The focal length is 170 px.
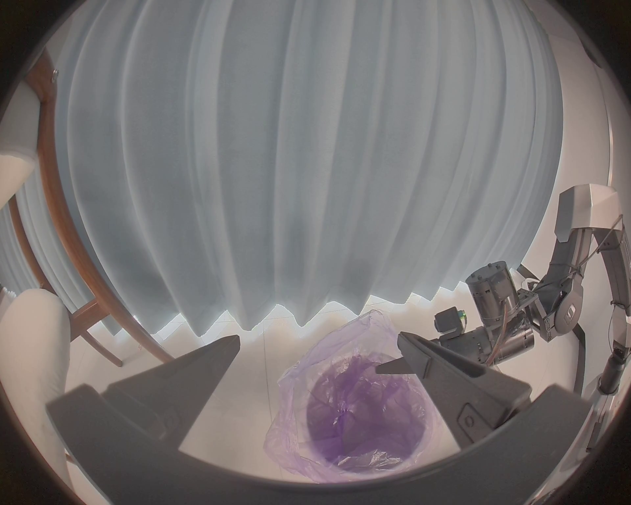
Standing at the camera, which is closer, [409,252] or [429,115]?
[429,115]

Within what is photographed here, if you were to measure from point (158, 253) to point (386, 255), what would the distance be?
0.566 metres

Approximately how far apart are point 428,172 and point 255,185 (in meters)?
0.478

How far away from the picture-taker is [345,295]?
2.053 feet

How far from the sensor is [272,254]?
1.567ft

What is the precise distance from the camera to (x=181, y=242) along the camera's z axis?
13.08 inches

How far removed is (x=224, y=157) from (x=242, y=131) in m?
0.059

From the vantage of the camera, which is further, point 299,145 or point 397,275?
point 397,275

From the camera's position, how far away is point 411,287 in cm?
63.6

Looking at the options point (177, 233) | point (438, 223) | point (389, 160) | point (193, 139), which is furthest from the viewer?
point (438, 223)

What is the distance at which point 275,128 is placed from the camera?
29.6 cm

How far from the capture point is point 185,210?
0.316 m

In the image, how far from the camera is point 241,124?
230 mm

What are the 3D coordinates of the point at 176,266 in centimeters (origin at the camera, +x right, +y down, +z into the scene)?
(-33.2, 3.3, 33.6)

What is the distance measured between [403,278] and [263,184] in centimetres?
59.5

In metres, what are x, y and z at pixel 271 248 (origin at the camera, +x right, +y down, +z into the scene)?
(-0.121, -0.012, 0.461)

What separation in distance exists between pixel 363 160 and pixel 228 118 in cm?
31.1

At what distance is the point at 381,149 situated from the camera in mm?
360

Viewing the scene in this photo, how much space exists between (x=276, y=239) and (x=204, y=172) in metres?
0.247

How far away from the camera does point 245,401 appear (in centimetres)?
35.4

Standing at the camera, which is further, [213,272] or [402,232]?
[402,232]

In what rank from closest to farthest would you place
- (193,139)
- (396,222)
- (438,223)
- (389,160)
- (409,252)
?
(193,139), (389,160), (396,222), (438,223), (409,252)

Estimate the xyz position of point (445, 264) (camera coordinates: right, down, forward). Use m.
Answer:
(0.557, 0.048, 0.620)
